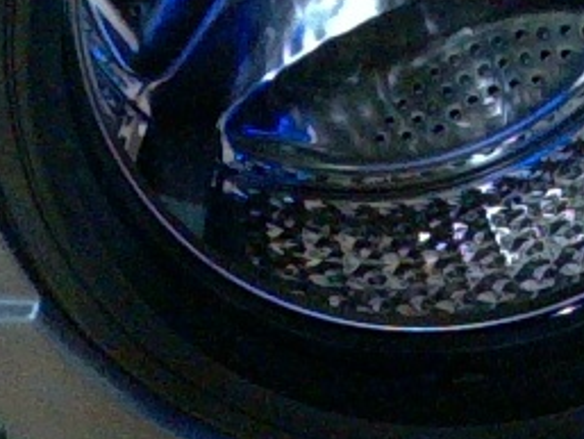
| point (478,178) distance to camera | 73.8 centimetres. |
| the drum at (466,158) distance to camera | 76.7 centimetres. |
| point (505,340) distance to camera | 46.8 centimetres. |
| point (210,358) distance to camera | 39.8 centimetres. |
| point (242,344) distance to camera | 42.4 centimetres. |
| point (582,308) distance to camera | 46.5 centimetres. |
